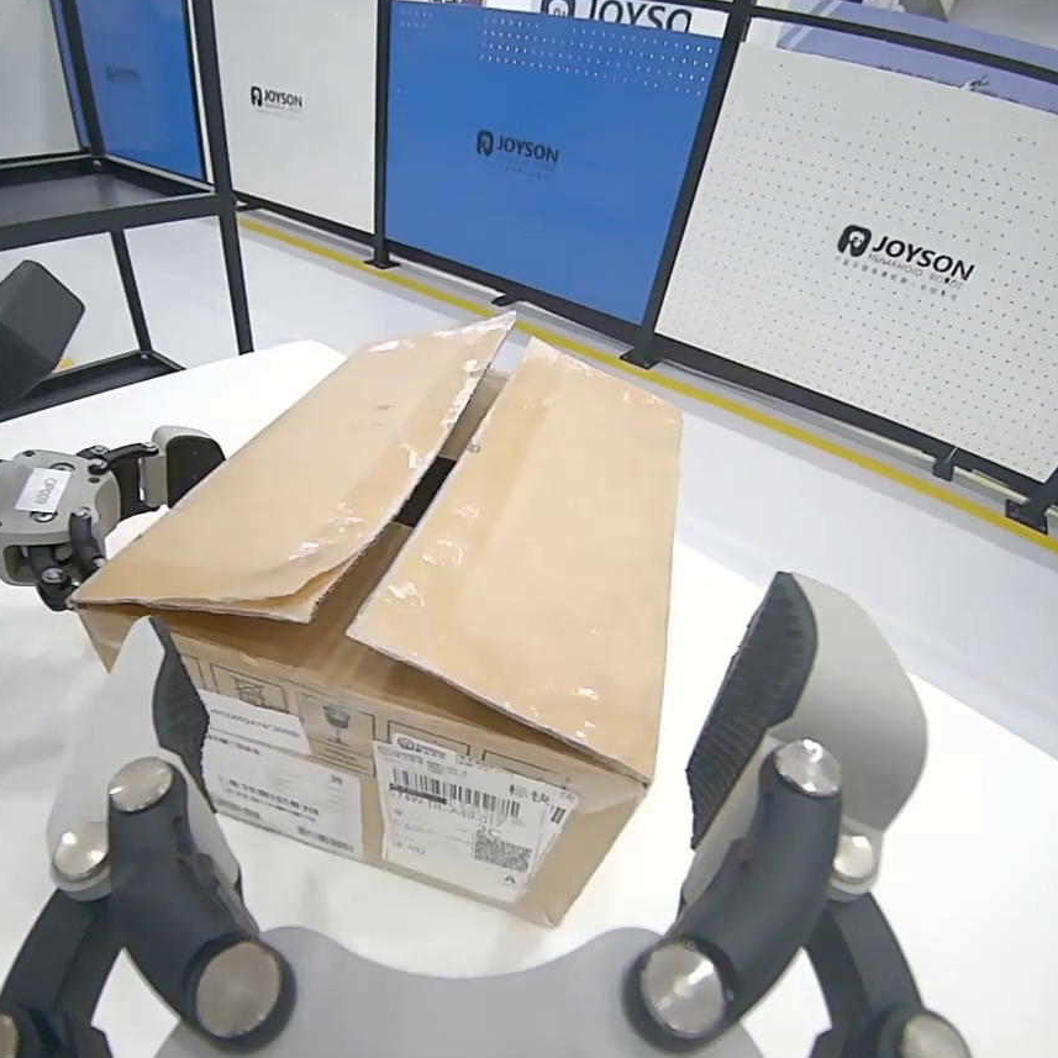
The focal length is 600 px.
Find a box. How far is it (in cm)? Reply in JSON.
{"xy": [415, 599], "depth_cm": 23.0}
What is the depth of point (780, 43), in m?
1.73
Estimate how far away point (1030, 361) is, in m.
1.79
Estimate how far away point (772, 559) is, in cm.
156.5
